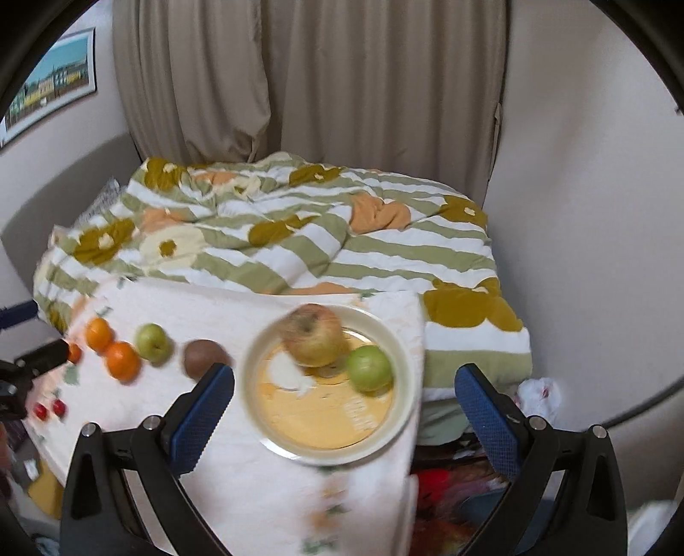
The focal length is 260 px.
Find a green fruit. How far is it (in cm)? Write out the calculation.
Pixel: (369, 367)
Edge pixels: (359, 347), (378, 389)
Apparent size = √((378 - 359)² + (389 - 347)²) = 46 px
Actual size ≈ 5.0 cm
Distance = focal length × actual size / apparent size = 260 × 5.0 / 46 = 28.3 cm
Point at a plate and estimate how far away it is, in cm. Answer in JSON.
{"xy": [357, 321], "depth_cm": 33.8}
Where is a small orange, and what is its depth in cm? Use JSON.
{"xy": [122, 359], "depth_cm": 26.0}
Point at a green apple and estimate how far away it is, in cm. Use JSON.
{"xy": [153, 344], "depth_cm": 28.2}
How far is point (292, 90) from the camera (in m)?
0.977
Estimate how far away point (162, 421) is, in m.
0.061
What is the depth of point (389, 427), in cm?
24.1
